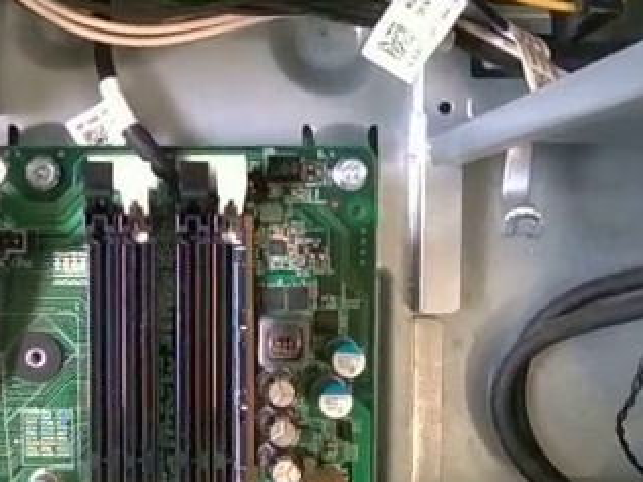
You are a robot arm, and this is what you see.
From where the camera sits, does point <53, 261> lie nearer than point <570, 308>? yes
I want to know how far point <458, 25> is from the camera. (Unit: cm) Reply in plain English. About 19.2 centimetres from the camera.
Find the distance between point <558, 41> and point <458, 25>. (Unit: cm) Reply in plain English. About 2.2 centimetres.
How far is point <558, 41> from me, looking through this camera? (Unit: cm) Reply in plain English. I'd say 18.3 centimetres.
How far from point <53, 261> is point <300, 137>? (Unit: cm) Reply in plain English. Estimated: 6.8 centimetres.
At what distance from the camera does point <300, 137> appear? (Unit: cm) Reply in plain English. I'd estimate 20.3 centimetres.
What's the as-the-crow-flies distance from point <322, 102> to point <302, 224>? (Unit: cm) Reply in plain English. ~3.3 centimetres
